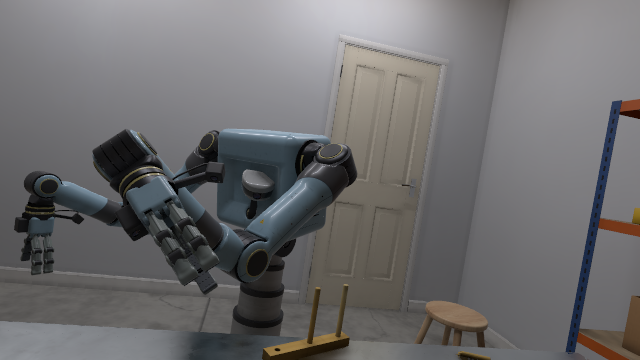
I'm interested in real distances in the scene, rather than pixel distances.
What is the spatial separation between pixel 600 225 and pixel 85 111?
9.463ft

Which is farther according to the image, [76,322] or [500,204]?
[500,204]

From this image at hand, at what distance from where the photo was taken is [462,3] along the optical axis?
8.986ft

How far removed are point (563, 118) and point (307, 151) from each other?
2006 mm

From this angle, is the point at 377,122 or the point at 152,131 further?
the point at 377,122

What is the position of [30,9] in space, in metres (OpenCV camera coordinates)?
(-1.833, -1.079, 2.194)

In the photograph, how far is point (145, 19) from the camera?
232.1cm

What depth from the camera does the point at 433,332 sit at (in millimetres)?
2511

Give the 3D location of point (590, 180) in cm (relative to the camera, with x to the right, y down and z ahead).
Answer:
(150.6, 0.3, 192.9)

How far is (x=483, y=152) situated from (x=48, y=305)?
10.561 feet

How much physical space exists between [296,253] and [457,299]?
1434mm

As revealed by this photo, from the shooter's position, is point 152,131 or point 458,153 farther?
point 458,153

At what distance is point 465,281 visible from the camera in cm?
285.1

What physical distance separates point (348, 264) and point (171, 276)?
4.277ft

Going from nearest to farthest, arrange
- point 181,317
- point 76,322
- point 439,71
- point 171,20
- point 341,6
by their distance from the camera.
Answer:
point 76,322 < point 181,317 < point 171,20 < point 341,6 < point 439,71

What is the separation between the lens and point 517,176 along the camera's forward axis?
246.1 cm

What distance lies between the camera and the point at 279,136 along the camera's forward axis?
0.935 m

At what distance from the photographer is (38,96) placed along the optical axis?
223.4 centimetres

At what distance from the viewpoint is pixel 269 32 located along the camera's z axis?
8.128 ft

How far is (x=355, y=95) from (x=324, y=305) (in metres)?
1.637

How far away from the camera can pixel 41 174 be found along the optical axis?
35.86 inches

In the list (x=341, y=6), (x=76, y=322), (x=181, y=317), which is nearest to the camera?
(x=76, y=322)

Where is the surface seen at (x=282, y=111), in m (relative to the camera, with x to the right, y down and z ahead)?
(-0.274, -0.501, 2.532)
